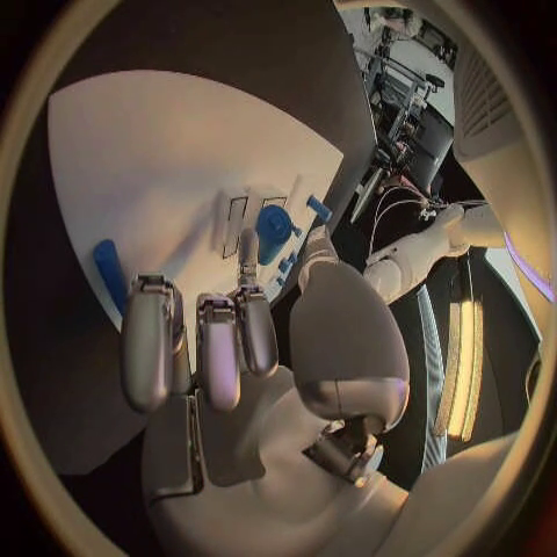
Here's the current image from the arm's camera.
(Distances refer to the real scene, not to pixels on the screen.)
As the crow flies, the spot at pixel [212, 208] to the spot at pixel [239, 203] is 2.3 centimeters.
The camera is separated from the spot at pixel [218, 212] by 13.0 centimeters.
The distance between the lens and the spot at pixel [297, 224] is 27.4 centimeters.
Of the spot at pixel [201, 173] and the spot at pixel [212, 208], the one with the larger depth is the spot at pixel [212, 208].
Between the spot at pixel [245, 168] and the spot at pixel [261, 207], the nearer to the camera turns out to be the spot at pixel [245, 168].
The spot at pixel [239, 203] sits 12.5 centimeters from the camera.
